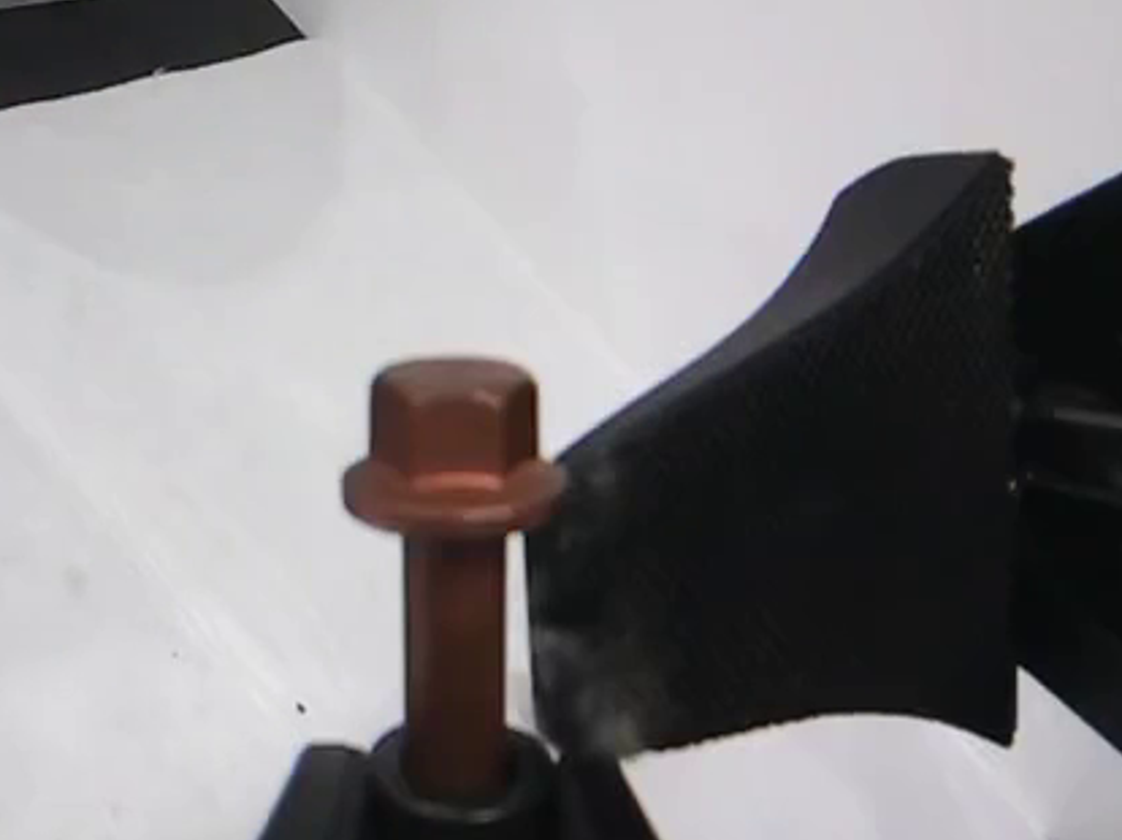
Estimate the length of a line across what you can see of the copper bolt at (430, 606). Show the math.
Physical span: about 3.1 cm
Edge pixels: (401, 765), (476, 360)
Span in pixels = sqrt((476 - 401)^2 + (765 - 360)^2) = 412 px
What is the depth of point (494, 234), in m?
0.600
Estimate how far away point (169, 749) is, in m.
0.358
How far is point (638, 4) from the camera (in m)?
0.524
